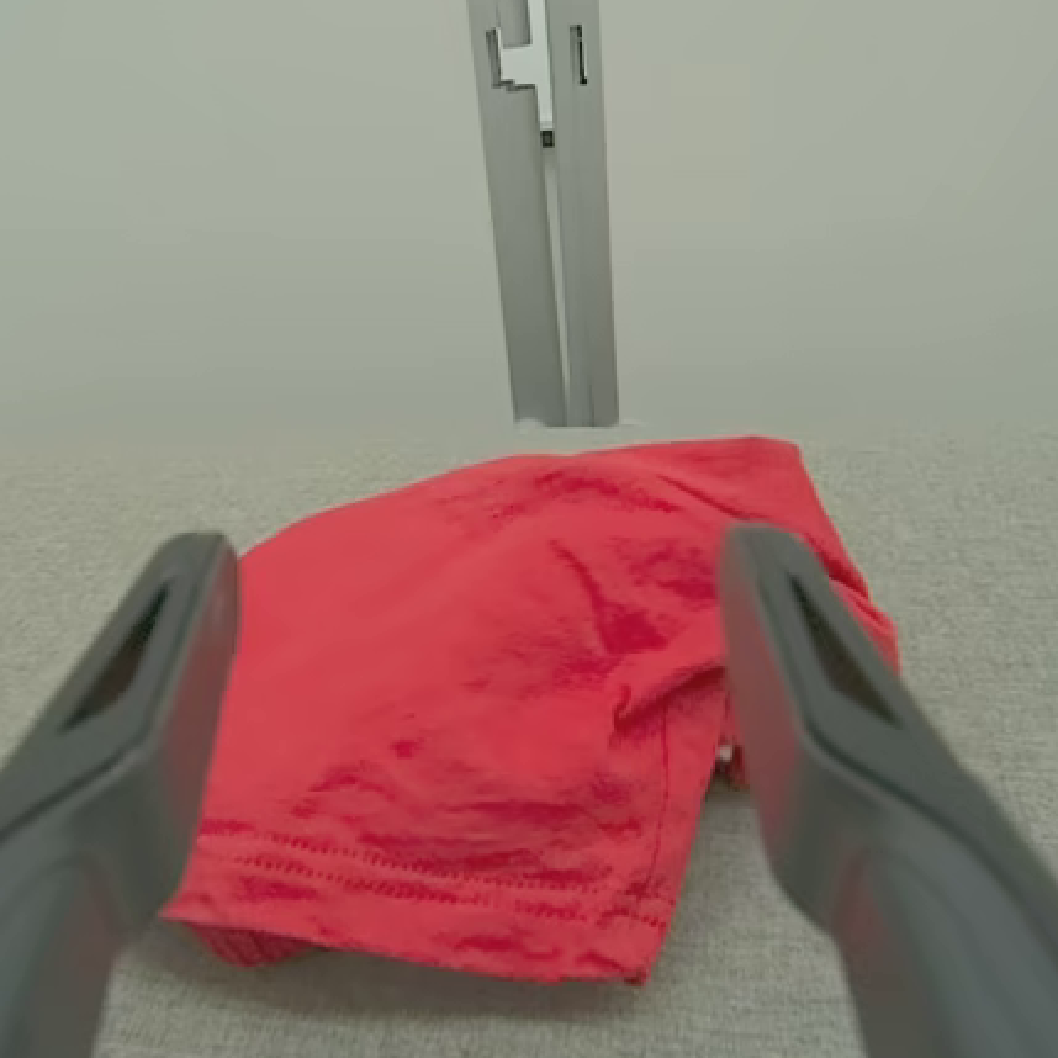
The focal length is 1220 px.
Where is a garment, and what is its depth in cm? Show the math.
Location: (484, 709)
Opposite edges: (520, 981), (550, 454)
Size in the image = √((550 − 520)² + (981 − 454)²) = 528 px
Actual size ≈ 12.4 cm
Depth = focal length × actual size ÷ size in the image = 1220 × 12.4 ÷ 528 = 28.7 cm
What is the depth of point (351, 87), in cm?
79.6
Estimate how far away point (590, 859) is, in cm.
24.8
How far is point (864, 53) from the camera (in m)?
0.70
